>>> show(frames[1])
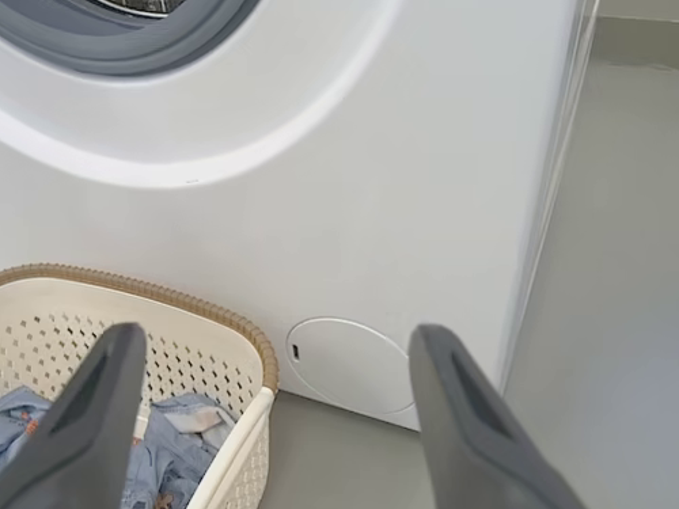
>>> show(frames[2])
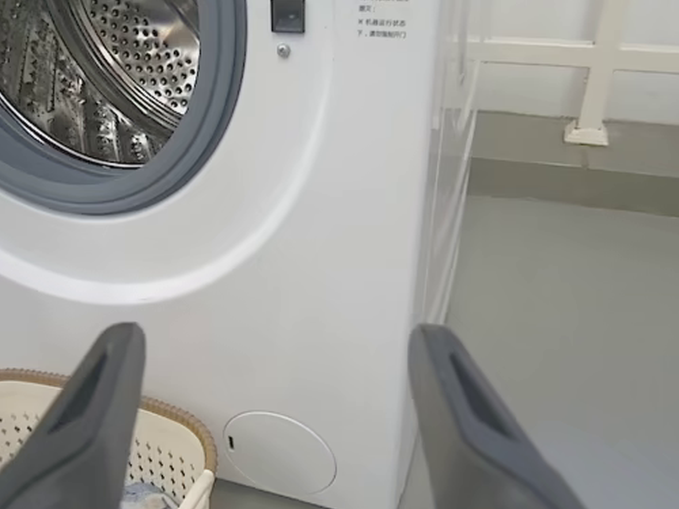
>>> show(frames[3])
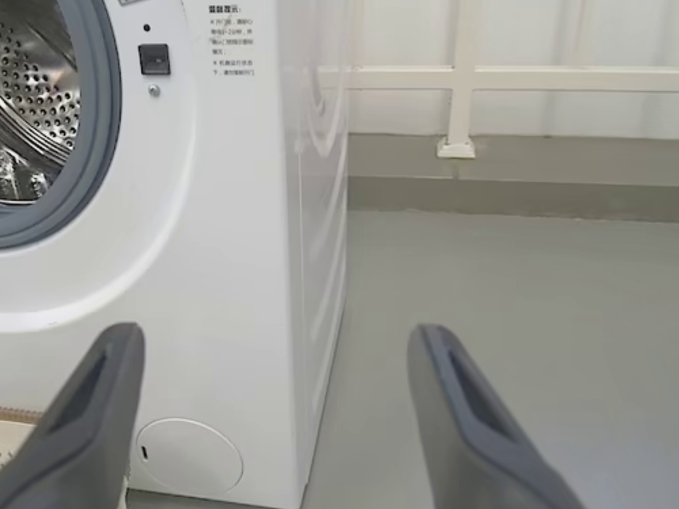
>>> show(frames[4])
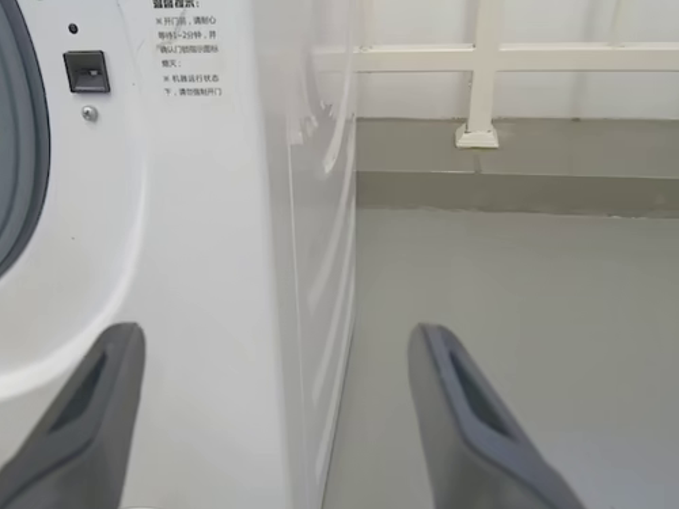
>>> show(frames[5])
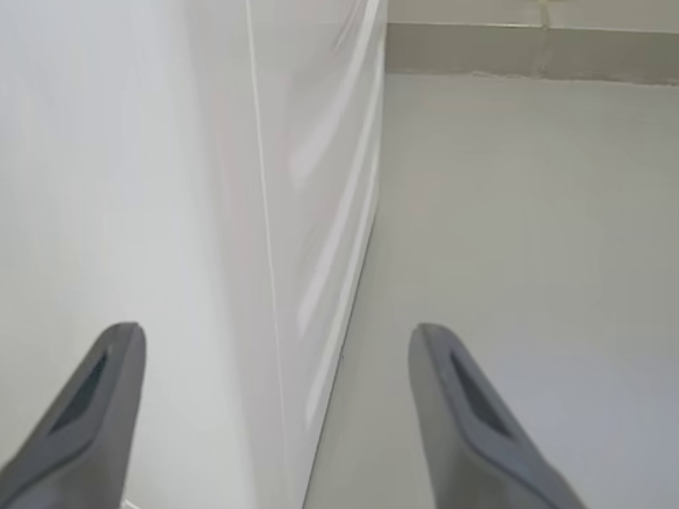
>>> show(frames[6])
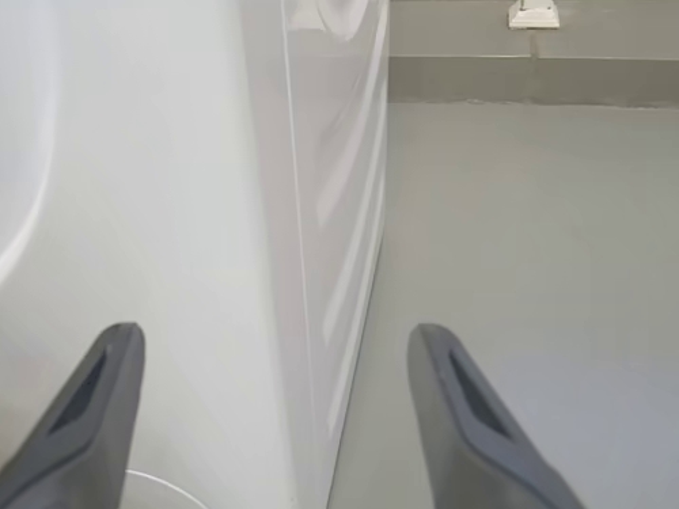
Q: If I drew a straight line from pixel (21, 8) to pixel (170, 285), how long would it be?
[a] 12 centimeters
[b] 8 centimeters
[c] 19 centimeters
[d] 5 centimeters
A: [a] 12 centimeters
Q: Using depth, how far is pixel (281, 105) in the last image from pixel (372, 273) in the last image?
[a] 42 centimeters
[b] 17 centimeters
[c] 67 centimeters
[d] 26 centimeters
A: [a] 42 centimeters
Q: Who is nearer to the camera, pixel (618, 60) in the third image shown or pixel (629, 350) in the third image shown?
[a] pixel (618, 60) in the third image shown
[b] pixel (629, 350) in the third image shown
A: [b] pixel (629, 350) in the third image shown
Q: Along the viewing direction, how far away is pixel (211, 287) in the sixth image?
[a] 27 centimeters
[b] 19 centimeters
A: [a] 27 centimeters
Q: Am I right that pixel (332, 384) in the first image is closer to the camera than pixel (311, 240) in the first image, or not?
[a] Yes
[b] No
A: [b] No
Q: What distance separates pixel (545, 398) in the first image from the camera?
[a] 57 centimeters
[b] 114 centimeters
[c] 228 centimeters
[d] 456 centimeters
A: [a] 57 centimeters
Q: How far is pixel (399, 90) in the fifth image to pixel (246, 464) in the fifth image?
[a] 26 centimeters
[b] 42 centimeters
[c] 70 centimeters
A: [c] 70 centimeters
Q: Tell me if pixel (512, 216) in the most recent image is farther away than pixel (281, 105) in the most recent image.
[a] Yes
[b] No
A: [a] Yes
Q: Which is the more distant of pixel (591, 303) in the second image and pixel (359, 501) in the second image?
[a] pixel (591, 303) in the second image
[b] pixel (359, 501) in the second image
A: [a] pixel (591, 303) in the second image
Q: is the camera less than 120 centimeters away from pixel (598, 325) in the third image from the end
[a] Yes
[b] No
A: [a] Yes
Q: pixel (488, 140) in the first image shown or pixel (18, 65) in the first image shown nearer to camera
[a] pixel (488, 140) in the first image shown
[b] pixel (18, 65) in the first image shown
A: [a] pixel (488, 140) in the first image shown
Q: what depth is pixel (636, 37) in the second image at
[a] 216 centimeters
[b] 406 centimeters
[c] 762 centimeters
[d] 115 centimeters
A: [d] 115 centimeters
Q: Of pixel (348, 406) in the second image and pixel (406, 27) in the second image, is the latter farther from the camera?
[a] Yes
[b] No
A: [b] No
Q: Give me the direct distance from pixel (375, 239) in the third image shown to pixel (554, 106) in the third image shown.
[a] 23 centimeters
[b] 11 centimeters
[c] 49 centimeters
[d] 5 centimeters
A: [c] 49 centimeters
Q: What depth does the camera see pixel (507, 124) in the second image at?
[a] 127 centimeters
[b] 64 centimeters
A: [a] 127 centimeters
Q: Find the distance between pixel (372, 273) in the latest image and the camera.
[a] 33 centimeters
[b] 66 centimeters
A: [b] 66 centimeters
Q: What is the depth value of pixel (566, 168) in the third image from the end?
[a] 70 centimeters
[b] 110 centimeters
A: [b] 110 centimeters
